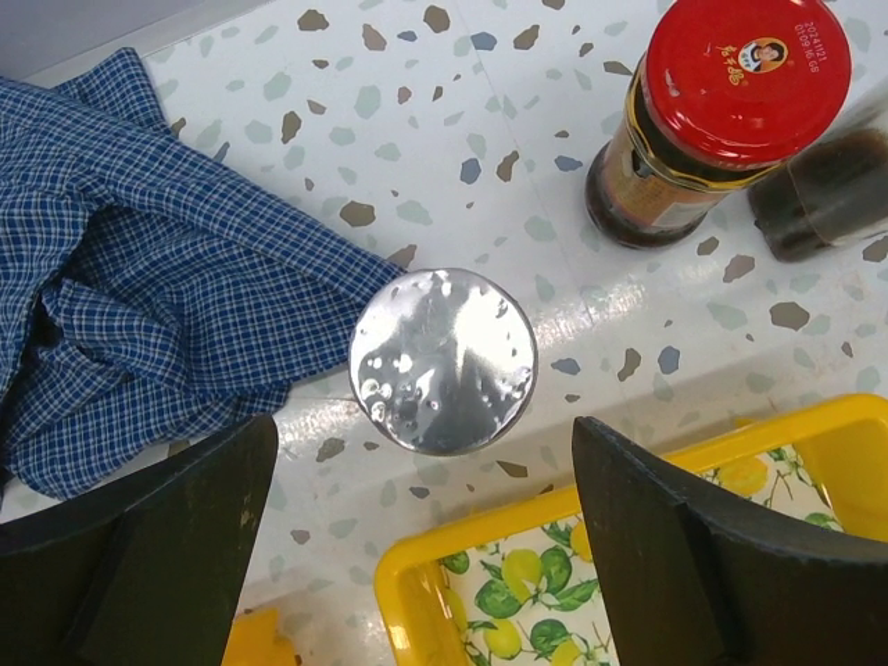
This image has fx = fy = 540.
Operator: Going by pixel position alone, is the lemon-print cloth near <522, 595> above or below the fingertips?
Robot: below
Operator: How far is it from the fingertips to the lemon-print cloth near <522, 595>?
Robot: around 17.8 cm
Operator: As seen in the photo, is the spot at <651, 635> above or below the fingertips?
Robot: below
